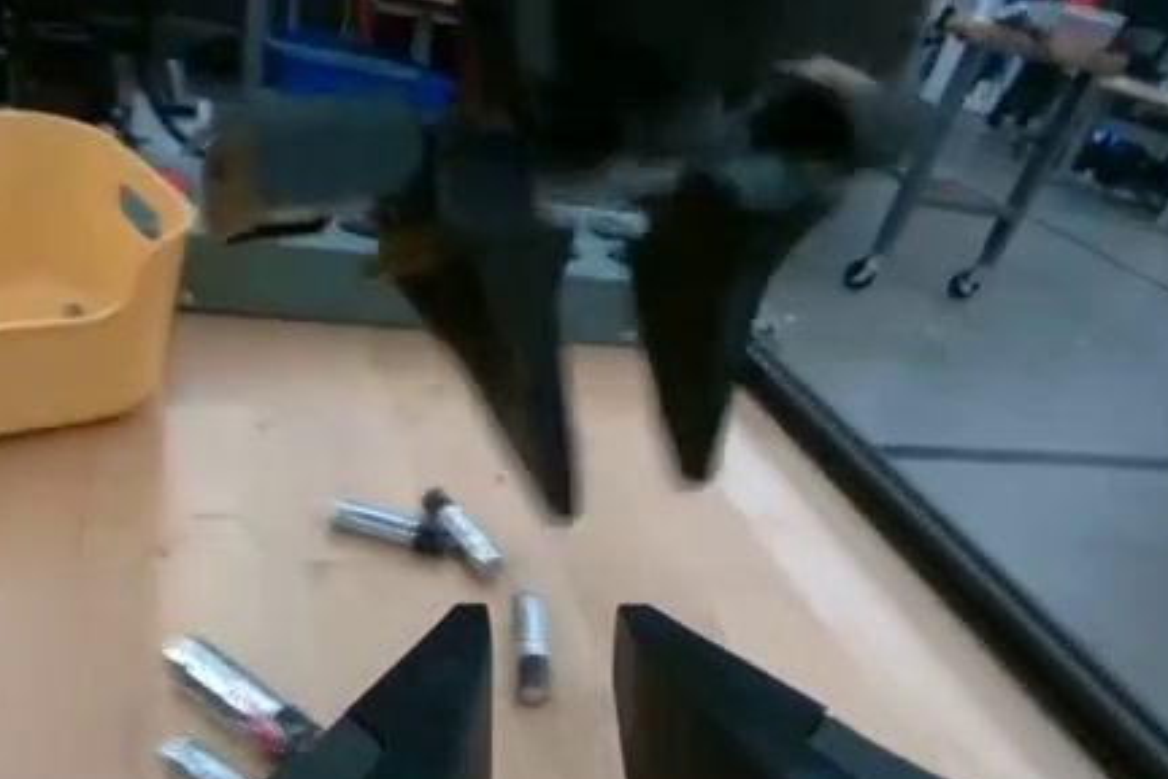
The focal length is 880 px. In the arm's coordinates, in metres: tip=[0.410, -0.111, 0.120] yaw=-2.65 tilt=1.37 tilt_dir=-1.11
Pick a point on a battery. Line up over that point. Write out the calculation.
Battery: at (223, 685)
Spot straight below the gripper: below the picture
Offset right in the picture ≈ -0.058 m
Offset up in the picture ≈ 0.089 m
Picture right, in the arm's axes = (cos(yaw), sin(yaw)) = (cos(-2.65), sin(-2.65)) = (-0.882, -0.472)
Picture up, in the arm's axes = (-sin(yaw), cos(yaw)) = (0.472, -0.882)
Move = offset right × picture right + offset up × picture up = -0.058 × (-0.882, -0.472) + 0.089 × (0.472, -0.882) = (0.093, -0.051) m
Goal = tip + move = (0.410, -0.111) + (0.093, -0.051) = (0.503, -0.162) m
Distance to move = √(0.093² + (-0.051)²) = 0.106 m
Lined up before moving (within 0.02 m)? 0.106 ≥ 0.02, so no
